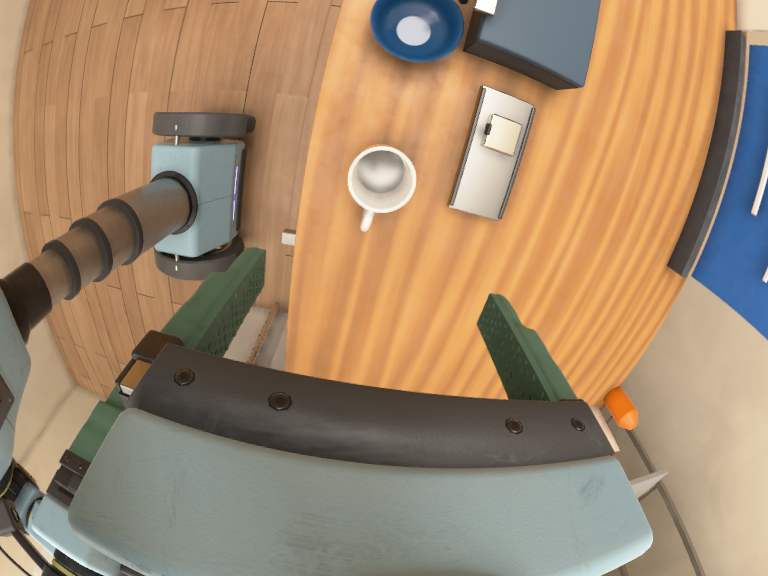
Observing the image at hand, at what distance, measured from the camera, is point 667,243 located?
467 millimetres

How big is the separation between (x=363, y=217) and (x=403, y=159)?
9.4cm

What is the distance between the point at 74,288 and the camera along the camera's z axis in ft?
1.269

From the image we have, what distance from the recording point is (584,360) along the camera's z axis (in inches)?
23.85

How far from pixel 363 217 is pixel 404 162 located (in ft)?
0.294

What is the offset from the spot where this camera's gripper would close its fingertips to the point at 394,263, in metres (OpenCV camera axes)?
(0.019, -0.038, 0.327)

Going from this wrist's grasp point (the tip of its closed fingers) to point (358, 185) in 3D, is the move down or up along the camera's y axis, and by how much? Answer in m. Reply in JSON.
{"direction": "up", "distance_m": 0.131}

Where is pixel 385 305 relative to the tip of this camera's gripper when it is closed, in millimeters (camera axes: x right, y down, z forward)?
(5, 28, 364)

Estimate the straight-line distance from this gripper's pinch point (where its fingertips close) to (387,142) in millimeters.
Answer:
309

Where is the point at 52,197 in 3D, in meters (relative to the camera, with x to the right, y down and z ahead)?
(-1.842, -0.503, 1.011)

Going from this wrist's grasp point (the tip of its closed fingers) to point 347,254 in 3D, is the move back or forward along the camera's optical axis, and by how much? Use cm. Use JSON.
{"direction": "forward", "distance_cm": 31.8}

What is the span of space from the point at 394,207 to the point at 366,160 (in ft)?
0.320

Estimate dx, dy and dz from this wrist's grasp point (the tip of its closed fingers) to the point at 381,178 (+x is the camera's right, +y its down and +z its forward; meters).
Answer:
(-0.001, -0.148, 0.258)

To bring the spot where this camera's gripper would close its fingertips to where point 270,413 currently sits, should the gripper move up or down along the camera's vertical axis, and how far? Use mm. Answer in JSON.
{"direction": "down", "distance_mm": 23}

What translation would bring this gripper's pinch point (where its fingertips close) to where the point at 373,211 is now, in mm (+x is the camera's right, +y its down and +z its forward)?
(-9, -88, 201)

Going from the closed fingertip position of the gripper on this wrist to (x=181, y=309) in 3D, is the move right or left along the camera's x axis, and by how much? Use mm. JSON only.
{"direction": "left", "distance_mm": 63}

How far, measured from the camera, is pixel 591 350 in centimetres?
59.2

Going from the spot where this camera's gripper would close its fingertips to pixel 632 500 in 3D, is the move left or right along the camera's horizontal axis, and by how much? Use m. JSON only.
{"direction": "right", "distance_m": 0.058}

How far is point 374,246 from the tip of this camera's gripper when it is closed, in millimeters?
319

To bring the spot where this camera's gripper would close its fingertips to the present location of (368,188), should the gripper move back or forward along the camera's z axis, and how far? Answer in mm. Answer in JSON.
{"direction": "forward", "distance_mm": 264}
